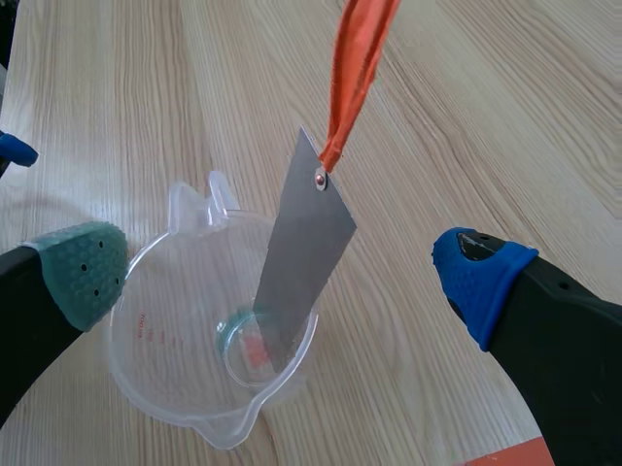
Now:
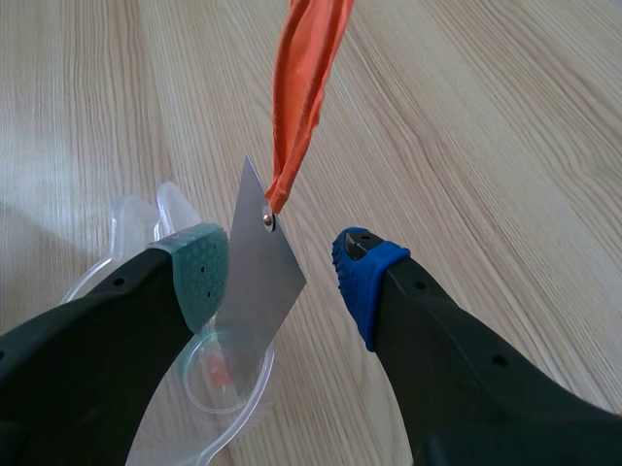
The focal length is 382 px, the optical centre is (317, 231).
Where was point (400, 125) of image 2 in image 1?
[429, 125]
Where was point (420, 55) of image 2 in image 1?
[447, 61]
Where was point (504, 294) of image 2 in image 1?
hidden
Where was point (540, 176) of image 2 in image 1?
[567, 171]
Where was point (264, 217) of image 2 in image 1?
[317, 178]
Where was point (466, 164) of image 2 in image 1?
[493, 160]
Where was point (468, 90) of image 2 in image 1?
[495, 92]
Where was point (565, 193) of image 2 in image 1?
[592, 187]
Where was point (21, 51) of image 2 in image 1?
[78, 65]
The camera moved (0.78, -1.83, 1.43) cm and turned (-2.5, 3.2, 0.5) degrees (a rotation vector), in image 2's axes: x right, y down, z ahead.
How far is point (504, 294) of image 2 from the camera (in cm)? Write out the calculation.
Match in image 1: hidden, so can't triangulate
Estimated depth ≈ 23.0 cm
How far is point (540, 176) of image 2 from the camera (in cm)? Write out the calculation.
Match in image 1: (567, 171)
Lens distortion: small
With the camera's turn undone = (567, 171) rotated by (2.5, -3.2, -0.5) degrees = (539, 154)
Disparity in y = 154 - 176 = -22 px
Pixels from centre = 154 - 231 = -77 px
Depth = (focal length · move down - pixels from centre · move ahead) / disparity = (382 · (-1.83) - (-77) · 1.43) / (-22) = (-699.06 - (-110.11)) / (-22) = -588.95 / (-22) = 26.8 cm
